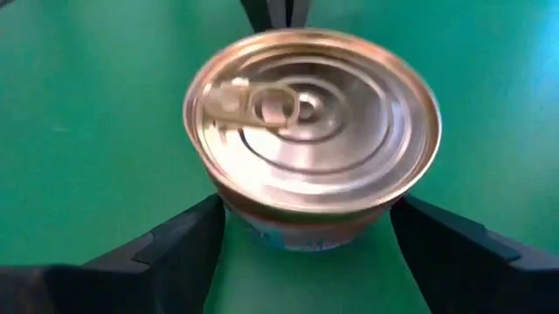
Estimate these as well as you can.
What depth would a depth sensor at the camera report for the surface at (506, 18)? 8.3 inches
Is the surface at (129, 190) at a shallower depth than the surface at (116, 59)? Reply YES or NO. YES
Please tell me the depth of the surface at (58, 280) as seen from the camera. 1.5 inches
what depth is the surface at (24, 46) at 7.3 inches
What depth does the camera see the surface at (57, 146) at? 5.4 inches
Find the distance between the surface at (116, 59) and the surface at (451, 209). 8.1 inches
